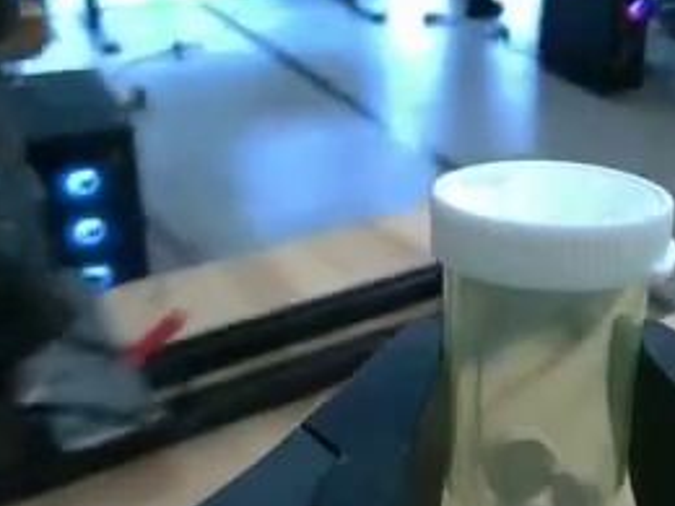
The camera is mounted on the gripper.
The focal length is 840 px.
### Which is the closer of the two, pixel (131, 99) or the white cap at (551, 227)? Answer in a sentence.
Weighing pixel (131, 99) against the white cap at (551, 227) for camera distance, the nearer is the white cap at (551, 227).

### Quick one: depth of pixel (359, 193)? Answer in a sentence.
The distance between the lens and pixel (359, 193) is 2.53 metres.

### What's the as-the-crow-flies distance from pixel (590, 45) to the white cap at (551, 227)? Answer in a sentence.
The distance from pixel (590, 45) to the white cap at (551, 227) is 3.39 metres.

